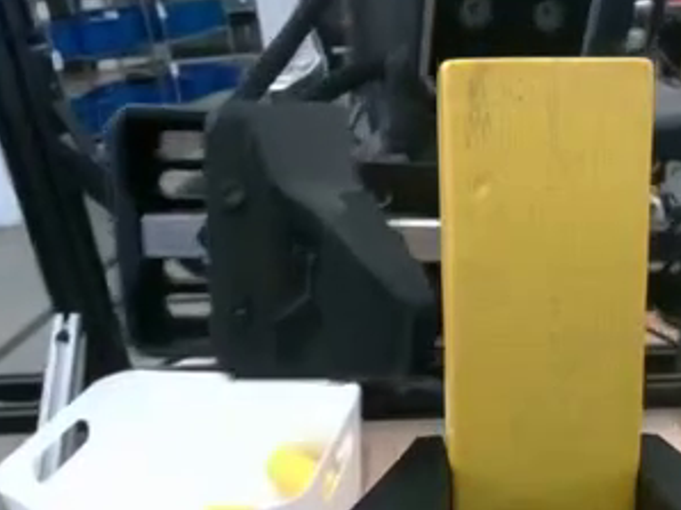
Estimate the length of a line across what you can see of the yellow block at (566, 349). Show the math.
Physical span: about 2.3 cm
Edges: (446, 349), (641, 349)
Span in the image = 641 - 446 = 195 px
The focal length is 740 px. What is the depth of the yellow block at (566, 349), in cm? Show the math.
Depth = focal length * physical span / span in the image = 740 * 2.3 / 195 = 8.7 cm
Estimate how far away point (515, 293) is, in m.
0.087
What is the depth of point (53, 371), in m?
0.546
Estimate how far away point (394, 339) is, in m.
0.122
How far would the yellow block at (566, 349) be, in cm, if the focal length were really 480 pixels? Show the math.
Depth = focal length * physical span / span in the image = 480 * 2.3 / 195 = 5.7 cm
